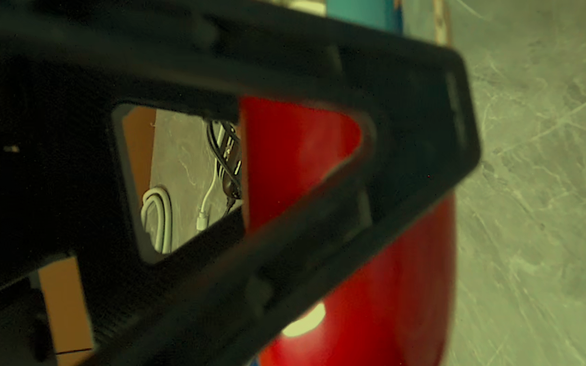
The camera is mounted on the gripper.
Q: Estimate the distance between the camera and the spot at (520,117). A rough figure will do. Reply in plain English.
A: Looks like 0.19 metres.
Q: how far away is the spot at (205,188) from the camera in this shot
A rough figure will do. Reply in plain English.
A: Its depth is about 0.53 metres.
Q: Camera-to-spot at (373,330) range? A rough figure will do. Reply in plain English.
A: It's about 0.06 metres away.
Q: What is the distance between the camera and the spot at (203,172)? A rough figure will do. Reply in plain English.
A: I'd say 0.54 metres.
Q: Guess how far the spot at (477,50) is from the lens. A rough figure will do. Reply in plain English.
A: 0.21 metres, roughly.
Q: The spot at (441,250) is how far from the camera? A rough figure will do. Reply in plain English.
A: Approximately 0.07 metres.
